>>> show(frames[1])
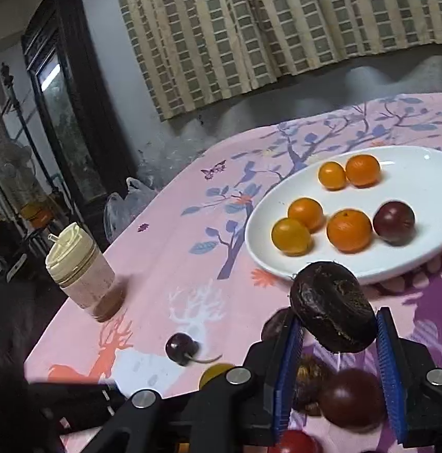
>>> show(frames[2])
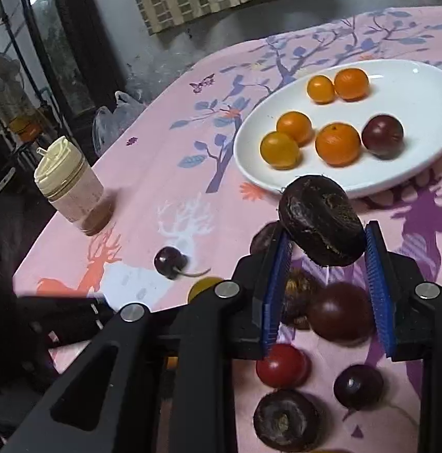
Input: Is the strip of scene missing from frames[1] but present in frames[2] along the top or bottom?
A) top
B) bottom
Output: B)
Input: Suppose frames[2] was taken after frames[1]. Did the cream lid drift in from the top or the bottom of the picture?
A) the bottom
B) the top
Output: A)
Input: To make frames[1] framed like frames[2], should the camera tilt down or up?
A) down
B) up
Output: A)
